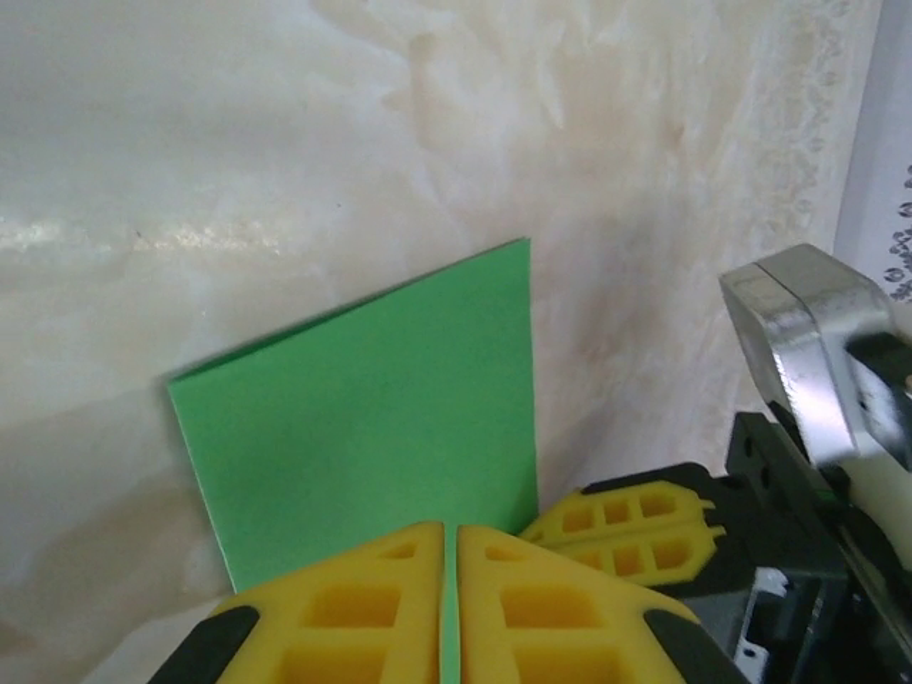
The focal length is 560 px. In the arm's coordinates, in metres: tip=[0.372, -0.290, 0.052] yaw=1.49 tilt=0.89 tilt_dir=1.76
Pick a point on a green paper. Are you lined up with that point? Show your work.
Green paper: pixel (378, 419)
Spot straight below the gripper: (324, 486)
Error right in the image ≈ 0.014 m
Error up in the image ≈ 0.010 m
Image right, in the arm's axes = (cos(yaw), sin(yaw)) = (cos(1.49), sin(1.49)) = (0.081, 0.997)
Image up, in the arm's axes = (-sin(yaw), cos(yaw)) = (-0.997, 0.081)
Move = error right * image right + error up * image up = 0.014 * (0.081, 0.997) + 0.010 * (-0.997, 0.081) = (-0.009, 0.015) m
Target = tip + move = (0.372, -0.290) + (-0.009, 0.015) = (0.363, -0.275) m
Distance to move = sqrt((-0.009)^2 + 0.015^2) = 0.017 m
Lined up (within 0.02 m)? 0.017 < 0.02, so yes
